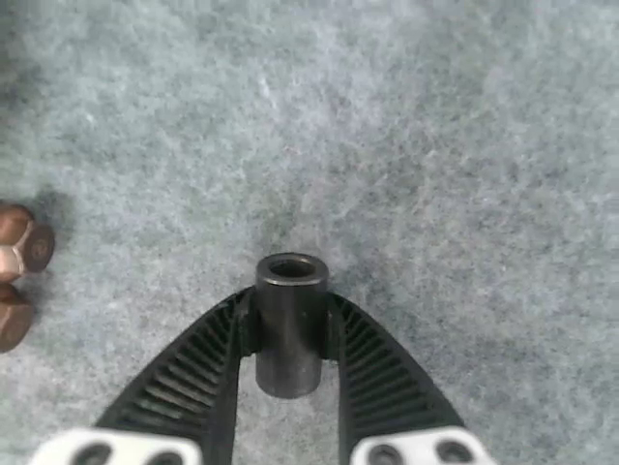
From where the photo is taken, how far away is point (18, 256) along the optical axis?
110 millimetres

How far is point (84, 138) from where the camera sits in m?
0.123

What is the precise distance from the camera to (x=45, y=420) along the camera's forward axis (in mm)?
132

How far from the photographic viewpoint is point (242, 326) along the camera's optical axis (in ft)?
0.353

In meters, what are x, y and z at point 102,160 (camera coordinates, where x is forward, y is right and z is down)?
(0.124, -0.061, -0.021)

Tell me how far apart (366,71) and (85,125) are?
0.080 m

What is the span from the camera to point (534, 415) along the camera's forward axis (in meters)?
0.140

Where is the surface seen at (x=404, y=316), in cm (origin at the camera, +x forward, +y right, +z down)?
(13.3, 2.6, 2.5)

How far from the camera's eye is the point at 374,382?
9.0cm

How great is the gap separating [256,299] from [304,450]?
5.7 cm

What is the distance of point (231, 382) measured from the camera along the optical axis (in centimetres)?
9.7

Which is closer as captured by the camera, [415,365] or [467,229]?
[415,365]

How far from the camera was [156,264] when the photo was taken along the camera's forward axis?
12.8 centimetres

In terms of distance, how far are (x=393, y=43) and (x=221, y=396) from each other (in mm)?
101

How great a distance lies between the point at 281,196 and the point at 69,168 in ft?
0.197

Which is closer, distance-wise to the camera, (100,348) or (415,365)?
(415,365)

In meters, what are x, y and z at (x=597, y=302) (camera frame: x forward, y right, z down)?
(0.136, 0.086, 0.022)

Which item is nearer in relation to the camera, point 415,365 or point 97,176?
point 415,365

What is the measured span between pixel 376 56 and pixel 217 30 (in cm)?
4.5

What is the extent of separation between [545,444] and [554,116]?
0.339 ft

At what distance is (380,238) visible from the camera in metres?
0.129
